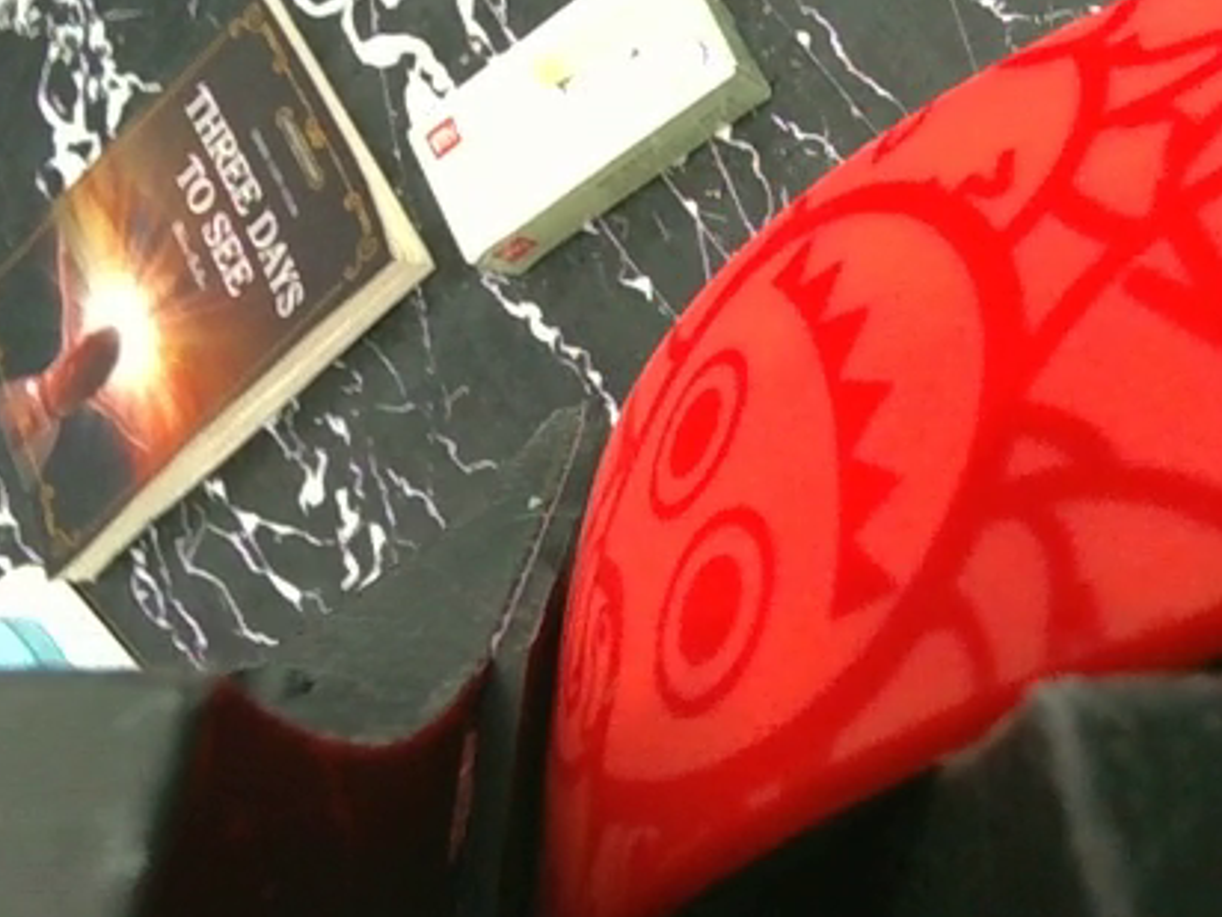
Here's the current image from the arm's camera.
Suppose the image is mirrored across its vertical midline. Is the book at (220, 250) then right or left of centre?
Right
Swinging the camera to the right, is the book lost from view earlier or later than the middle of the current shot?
Earlier
